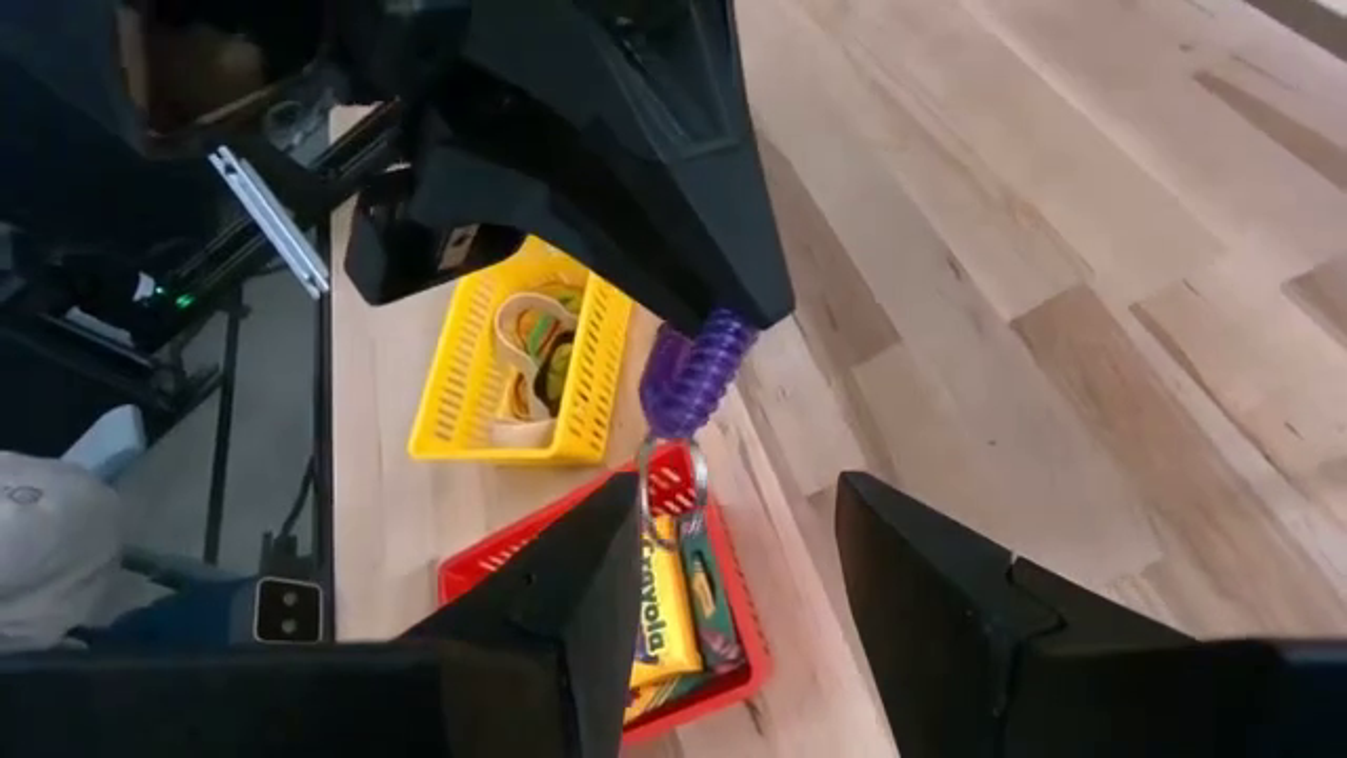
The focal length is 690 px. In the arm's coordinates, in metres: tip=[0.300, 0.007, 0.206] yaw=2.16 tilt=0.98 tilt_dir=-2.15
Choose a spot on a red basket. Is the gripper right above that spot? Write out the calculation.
Red basket: pixel (670, 481)
Spot straight below the gripper: (989, 659)
Error right in the image ≈ -0.120 m
Error up in the image ≈ 0.081 m
Image right, in the arm's axes = (cos(yaw), sin(yaw)) = (cos(2.16), sin(2.16)) = (-0.556, 0.831)
Image up, in the arm's axes = (-sin(yaw), cos(yaw)) = (-0.831, -0.556)
Move = error right × image right + error up × image up = -0.120 × (-0.556, 0.831) + 0.081 × (-0.831, -0.556) = (-0.001, -0.145) m
New position = tip + move = (0.300, 0.007) + (-0.001, -0.145) = (0.299, -0.138) m
Length of the move = √((-0.001)² + (-0.145)²) = 0.145 m
Lined up (within 0.02 m)? 0.145 ≥ 0.02, so no
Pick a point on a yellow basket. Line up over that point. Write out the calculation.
Yellow basket: pixel (470, 377)
Spot straight below the gripper: (989, 659)
Error right in the image ≈ -0.269 m
Error up in the image ≈ 0.179 m
Image right, in the arm's axes = (cos(yaw), sin(yaw)) = (cos(2.16), sin(2.16)) = (-0.556, 0.831)
Image up, in the arm's axes = (-sin(yaw), cos(yaw)) = (-0.831, -0.556)
Move = error right × image right + error up × image up = -0.269 × (-0.556, 0.831) + 0.179 × (-0.831, -0.556) = (0.001, -0.323) m
New position = tip + move = (0.300, 0.007) + (0.001, -0.323) = (0.301, -0.316) m
Length of the move = √(0.001² + (-0.323)²) = 0.323 m
Lined up before moving (within 0.02 m)? 0.323 ≥ 0.02, so no
